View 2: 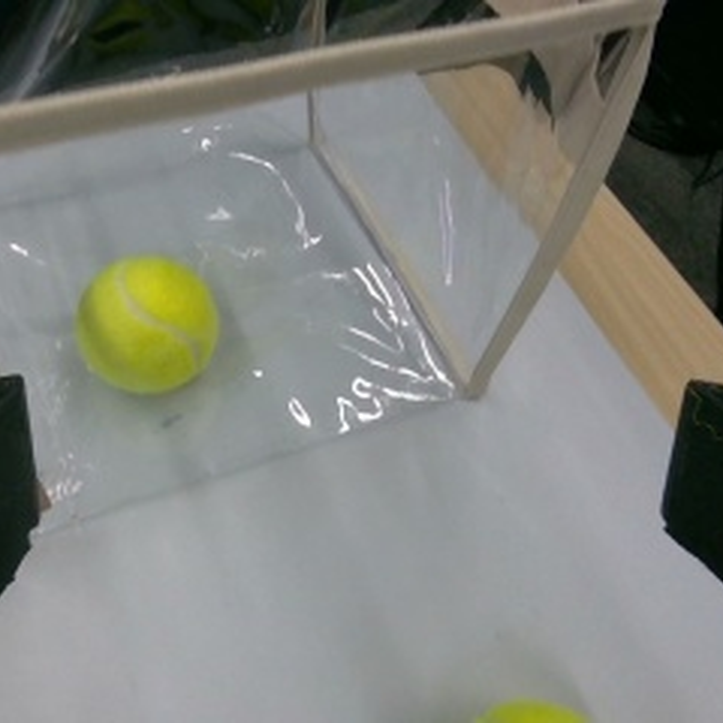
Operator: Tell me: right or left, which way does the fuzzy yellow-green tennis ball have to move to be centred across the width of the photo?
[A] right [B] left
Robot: [A]
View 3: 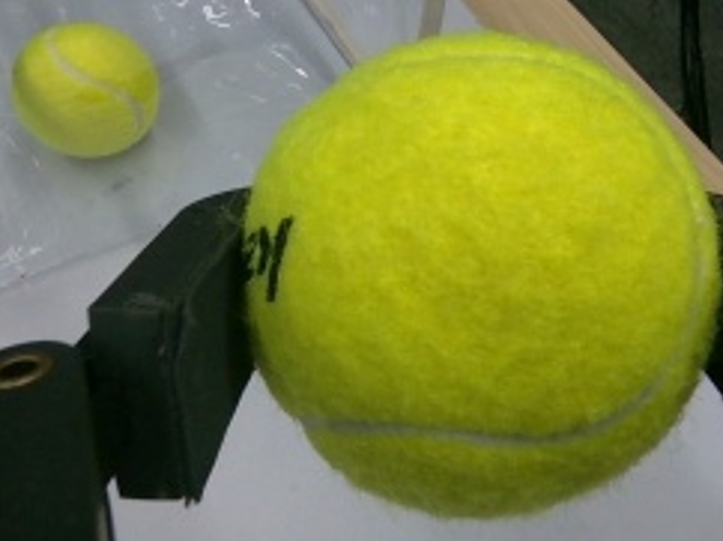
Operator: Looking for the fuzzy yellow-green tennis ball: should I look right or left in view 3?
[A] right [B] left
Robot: [A]
